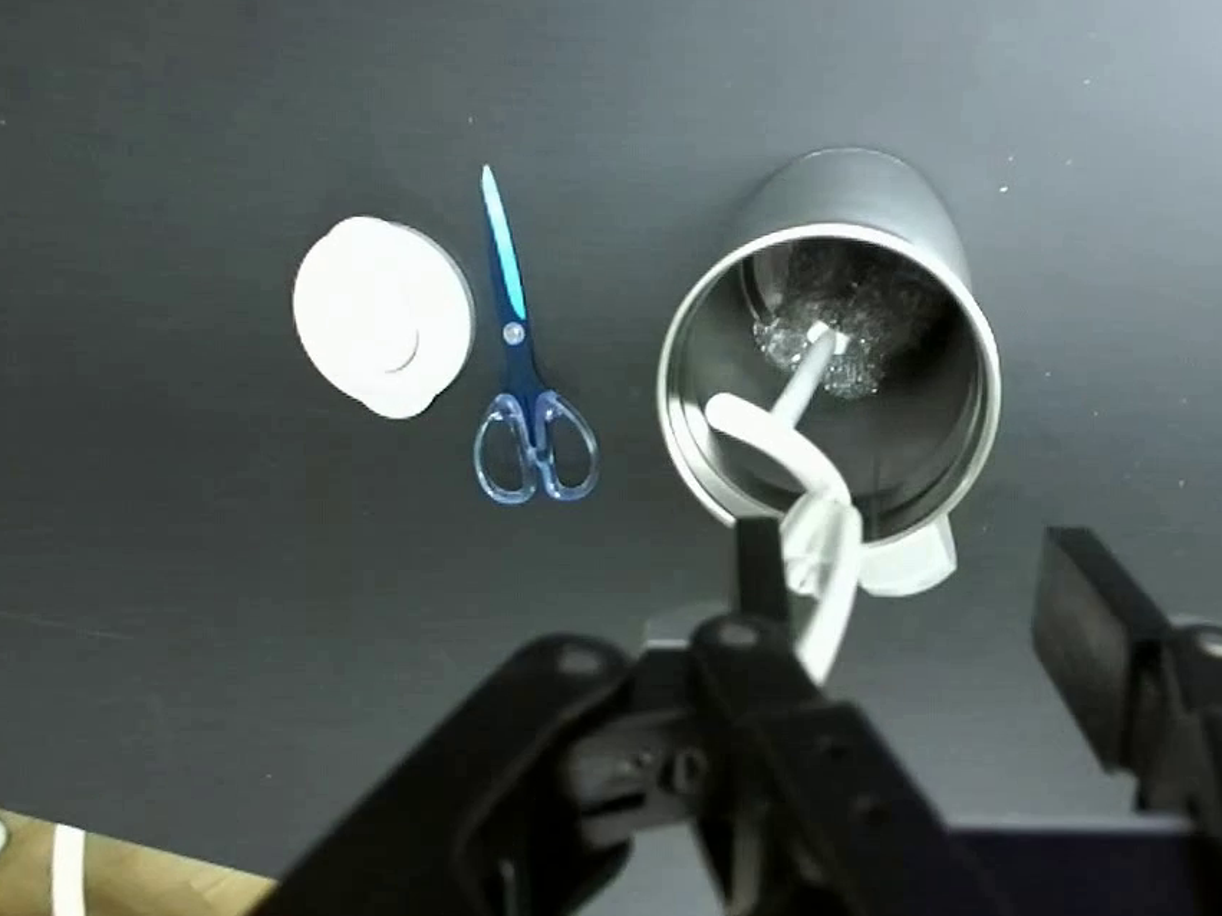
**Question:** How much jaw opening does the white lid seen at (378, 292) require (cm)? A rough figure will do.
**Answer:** Approximately 9 centimeters

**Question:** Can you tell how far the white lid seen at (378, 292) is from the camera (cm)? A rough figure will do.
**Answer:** Approximately 49 centimeters

